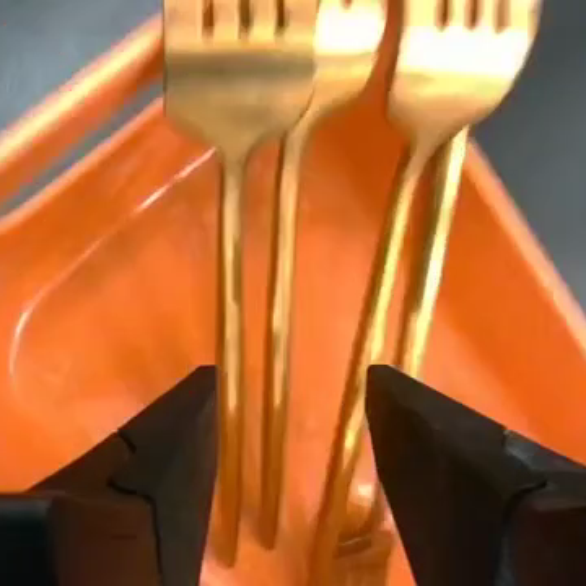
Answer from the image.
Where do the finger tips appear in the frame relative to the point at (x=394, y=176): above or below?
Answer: Below.
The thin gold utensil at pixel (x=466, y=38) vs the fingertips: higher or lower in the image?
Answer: Higher.
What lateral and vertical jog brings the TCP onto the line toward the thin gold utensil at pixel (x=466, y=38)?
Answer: Right by 30 mm; up by 67 mm.
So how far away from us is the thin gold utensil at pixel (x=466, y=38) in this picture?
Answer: About 95 mm.
